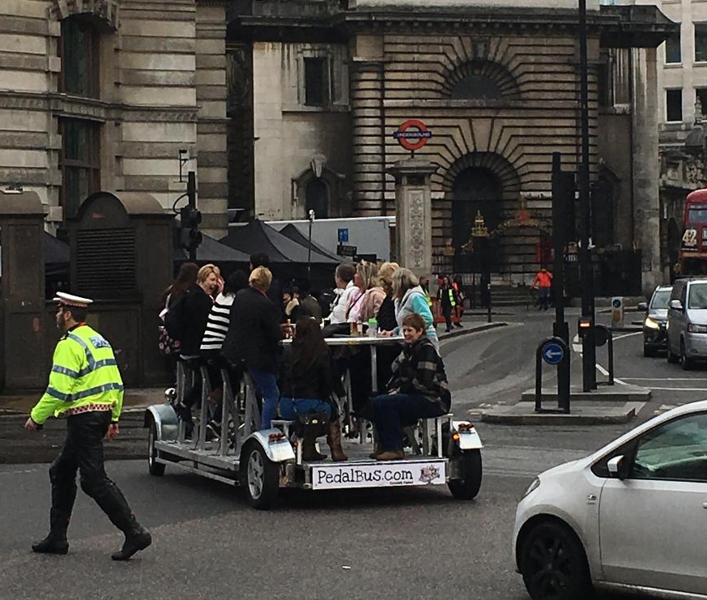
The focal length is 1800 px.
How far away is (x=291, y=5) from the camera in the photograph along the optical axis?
72.2 m

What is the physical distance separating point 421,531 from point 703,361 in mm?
20459

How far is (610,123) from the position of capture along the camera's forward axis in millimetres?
76580

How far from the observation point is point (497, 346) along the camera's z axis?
41.2 metres

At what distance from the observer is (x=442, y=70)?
71.9 metres

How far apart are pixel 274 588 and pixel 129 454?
329 inches

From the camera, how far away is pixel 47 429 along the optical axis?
22305 mm

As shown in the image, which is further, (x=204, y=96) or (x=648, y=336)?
(x=204, y=96)

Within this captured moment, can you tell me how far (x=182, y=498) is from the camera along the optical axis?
1519 cm

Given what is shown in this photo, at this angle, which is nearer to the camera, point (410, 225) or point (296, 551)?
point (296, 551)

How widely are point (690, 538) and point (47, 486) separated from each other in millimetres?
8230

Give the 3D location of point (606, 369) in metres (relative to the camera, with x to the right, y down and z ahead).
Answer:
(4.63, 1.28, 32.99)

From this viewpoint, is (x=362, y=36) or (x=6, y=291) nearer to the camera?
(x=6, y=291)

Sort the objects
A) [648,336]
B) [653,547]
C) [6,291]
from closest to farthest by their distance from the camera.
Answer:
[653,547] < [6,291] < [648,336]

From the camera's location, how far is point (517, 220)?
7067cm

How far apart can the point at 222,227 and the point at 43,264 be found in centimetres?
1740

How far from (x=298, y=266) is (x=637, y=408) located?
1743 centimetres

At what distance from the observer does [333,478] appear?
1422 cm

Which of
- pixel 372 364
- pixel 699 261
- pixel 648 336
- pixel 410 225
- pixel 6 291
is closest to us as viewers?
pixel 372 364

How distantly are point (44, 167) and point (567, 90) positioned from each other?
38160mm

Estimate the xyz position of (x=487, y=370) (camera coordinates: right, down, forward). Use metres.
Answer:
(2.50, 1.32, 33.63)

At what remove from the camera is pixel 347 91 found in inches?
2870

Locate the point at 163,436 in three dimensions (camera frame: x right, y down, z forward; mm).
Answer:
(-1754, 1254, 16581)
